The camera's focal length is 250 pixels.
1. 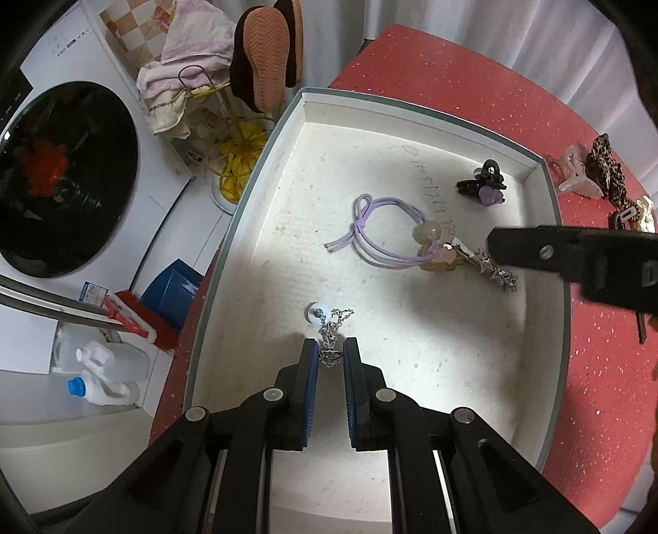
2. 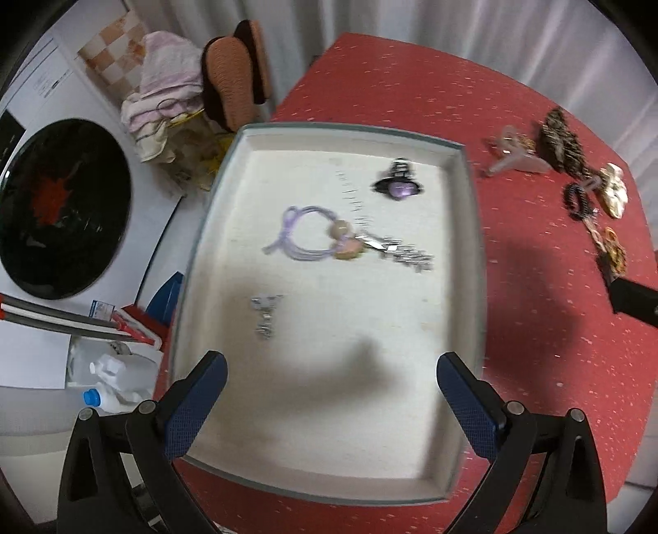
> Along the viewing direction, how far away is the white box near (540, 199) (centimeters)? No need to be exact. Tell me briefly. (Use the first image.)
15 cm from the camera.
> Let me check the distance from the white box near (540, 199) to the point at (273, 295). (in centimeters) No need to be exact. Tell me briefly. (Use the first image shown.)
Roughly 22 cm.
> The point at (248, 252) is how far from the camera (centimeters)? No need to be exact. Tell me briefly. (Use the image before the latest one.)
Looks like 14 cm.
